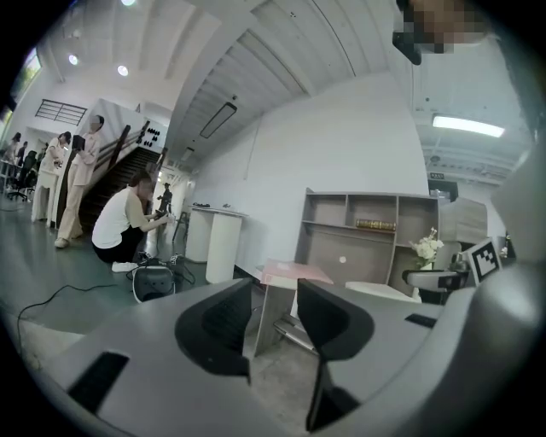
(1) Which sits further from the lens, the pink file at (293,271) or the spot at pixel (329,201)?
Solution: The spot at pixel (329,201) is further away.
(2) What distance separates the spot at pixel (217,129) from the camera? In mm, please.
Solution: Maybe 2364 millimetres.
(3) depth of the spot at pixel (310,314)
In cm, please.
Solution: The depth is 7.9 centimetres.
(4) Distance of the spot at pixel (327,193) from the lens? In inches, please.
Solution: I'd estimate 33.5 inches.
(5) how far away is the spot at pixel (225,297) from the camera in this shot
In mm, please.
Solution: Somewhere near 65 millimetres.
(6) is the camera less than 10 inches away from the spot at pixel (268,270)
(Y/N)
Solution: N.
